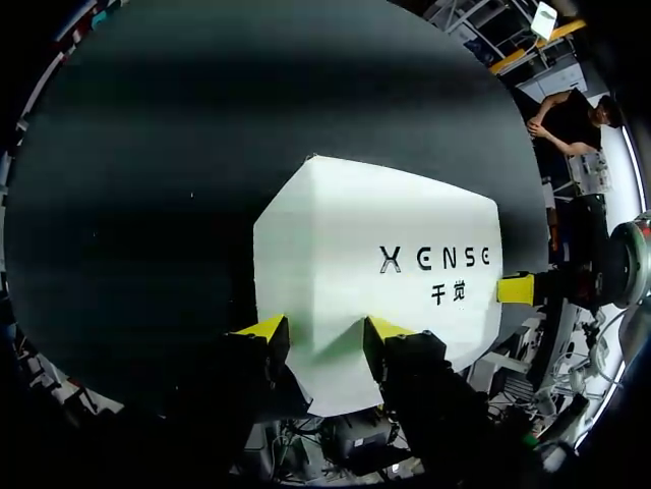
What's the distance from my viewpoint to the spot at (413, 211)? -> 127 mm
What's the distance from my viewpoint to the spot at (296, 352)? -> 109 mm
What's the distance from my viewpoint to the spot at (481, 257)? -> 141 mm
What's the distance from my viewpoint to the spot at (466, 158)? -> 215 mm
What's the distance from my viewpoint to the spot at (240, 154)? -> 135 mm
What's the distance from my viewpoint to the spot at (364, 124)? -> 169 mm
